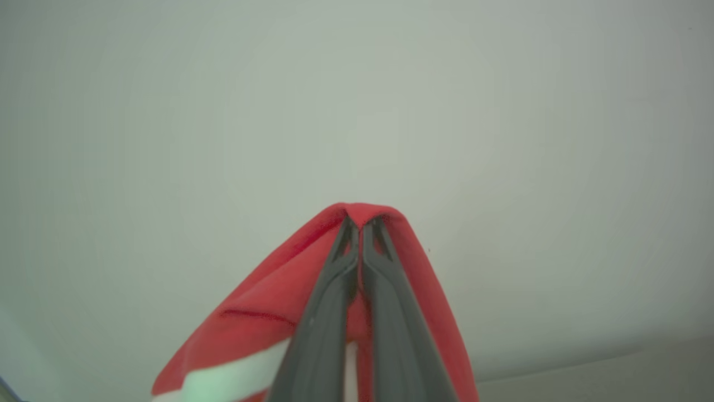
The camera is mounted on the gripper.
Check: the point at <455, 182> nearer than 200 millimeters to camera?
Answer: no
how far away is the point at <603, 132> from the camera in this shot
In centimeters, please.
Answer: 44.6
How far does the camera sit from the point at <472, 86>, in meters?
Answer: 0.429
